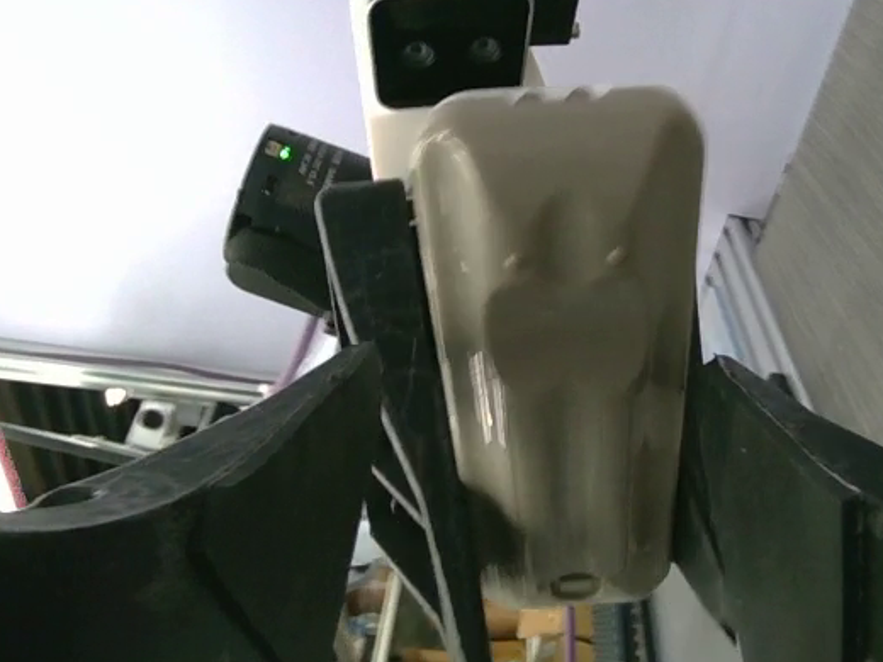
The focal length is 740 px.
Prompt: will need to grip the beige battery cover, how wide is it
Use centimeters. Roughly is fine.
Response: 5 cm

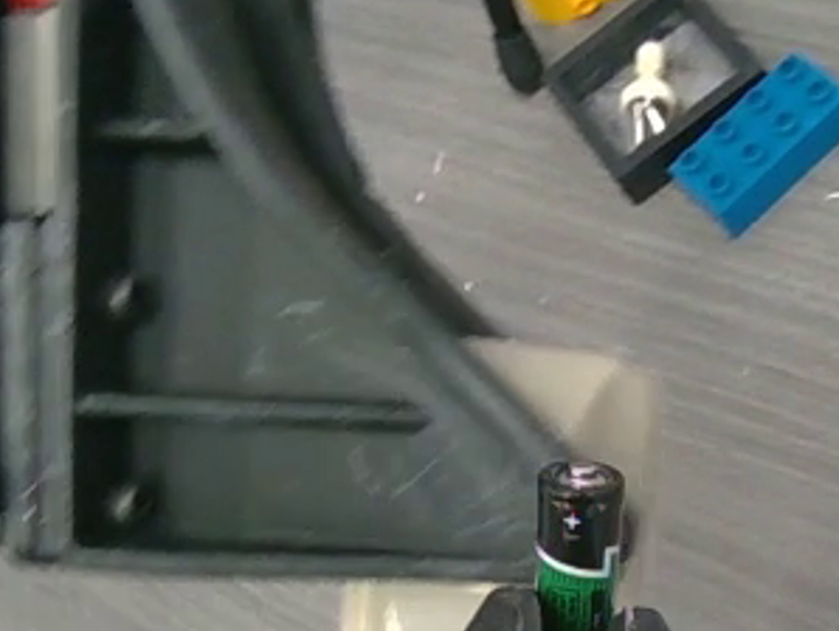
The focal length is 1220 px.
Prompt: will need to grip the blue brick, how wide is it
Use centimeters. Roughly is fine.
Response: 4 cm

